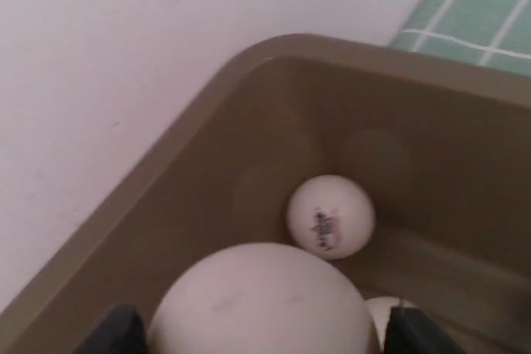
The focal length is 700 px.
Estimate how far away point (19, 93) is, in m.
0.247
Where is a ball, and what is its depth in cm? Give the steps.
Pixel: (331, 209)
Edge pixels: (300, 187), (361, 248)
Apparent span = sqrt((361 - 300)**2 + (248 - 187)**2) = 86 px
Actual span ~ 4.1 cm
Distance from the camera = focal length * actual span / apparent span = 700 * 4.1 / 86 = 33.4 cm
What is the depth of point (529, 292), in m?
0.308
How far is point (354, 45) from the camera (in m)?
0.290
